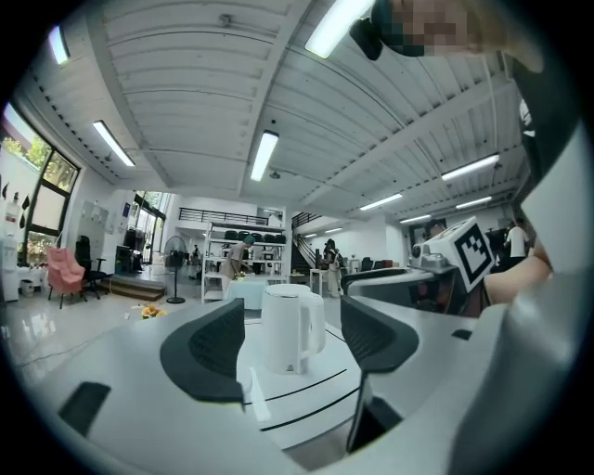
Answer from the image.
What is the Euclidean distance between the surface at x=200, y=178 and the surface at x=393, y=190 (feet)? Round it. Return JSON.

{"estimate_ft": 16}

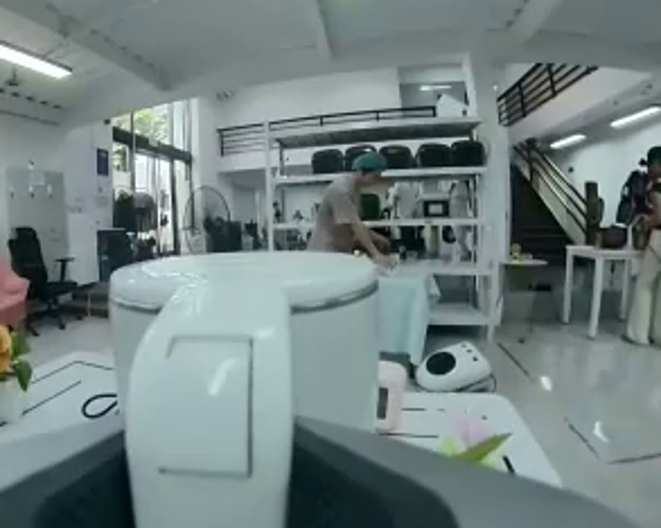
What is the Euclidean distance between the surface at x=80, y=201 and the surface at x=75, y=344 (feet)? Round it. Return JSON.

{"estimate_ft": 8}

